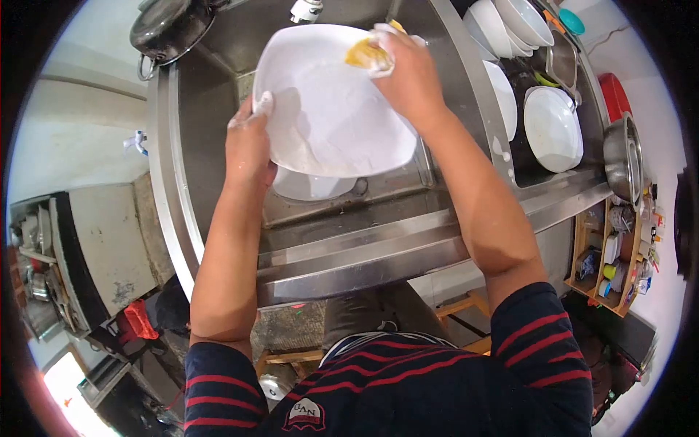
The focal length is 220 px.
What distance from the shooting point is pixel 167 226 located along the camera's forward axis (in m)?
0.286

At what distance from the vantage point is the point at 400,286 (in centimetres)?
73.7

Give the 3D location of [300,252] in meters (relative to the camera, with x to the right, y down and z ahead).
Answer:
(-0.074, 0.042, 0.320)

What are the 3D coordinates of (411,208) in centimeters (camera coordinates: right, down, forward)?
(16.1, -3.9, 57.6)

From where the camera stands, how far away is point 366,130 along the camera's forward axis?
0.968 feet

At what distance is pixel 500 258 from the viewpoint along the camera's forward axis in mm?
240

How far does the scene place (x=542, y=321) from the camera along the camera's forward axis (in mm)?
166

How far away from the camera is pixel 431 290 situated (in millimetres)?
1387

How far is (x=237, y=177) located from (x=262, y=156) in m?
0.037

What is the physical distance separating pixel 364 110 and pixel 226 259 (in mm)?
269

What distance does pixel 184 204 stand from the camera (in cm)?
30.1

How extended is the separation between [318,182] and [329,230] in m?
0.125

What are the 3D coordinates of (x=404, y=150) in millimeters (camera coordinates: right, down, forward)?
(78, -106, 306)

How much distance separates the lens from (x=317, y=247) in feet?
1.046

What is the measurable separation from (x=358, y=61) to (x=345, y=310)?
60.1 centimetres

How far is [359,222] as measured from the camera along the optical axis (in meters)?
0.557
